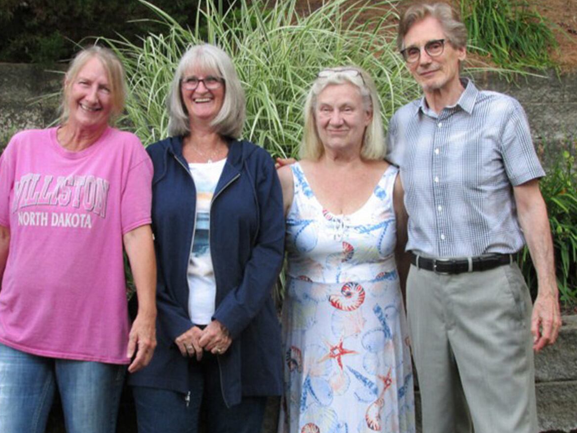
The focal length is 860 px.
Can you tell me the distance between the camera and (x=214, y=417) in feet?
9.22

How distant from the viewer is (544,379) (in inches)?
147

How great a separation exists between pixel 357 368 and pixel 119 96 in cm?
121

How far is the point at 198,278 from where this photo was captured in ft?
9.06

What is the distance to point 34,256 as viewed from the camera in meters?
2.61

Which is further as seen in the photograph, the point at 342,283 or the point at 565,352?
the point at 565,352

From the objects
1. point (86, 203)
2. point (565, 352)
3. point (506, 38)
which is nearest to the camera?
point (86, 203)

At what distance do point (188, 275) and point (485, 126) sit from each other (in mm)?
1057

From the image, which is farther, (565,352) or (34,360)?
(565,352)

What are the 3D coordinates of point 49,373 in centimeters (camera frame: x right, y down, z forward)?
(-75, 49, 268)

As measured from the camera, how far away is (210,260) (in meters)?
2.75

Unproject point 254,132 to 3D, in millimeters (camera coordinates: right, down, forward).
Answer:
(-155, -386, 3965)

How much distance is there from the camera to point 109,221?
8.71 feet

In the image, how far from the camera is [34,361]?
2.64 m

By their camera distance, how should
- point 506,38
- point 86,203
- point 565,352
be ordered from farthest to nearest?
point 506,38 → point 565,352 → point 86,203

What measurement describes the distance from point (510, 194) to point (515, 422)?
73 cm

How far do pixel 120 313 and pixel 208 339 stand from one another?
0.96ft

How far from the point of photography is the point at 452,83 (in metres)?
2.86

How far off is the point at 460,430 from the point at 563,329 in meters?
0.95

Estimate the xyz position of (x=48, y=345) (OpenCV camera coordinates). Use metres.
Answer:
(-0.73, 0.39, 2.62)

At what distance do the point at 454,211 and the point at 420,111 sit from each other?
39 centimetres

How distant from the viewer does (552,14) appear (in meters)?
6.89

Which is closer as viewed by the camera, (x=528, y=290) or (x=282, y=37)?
(x=528, y=290)
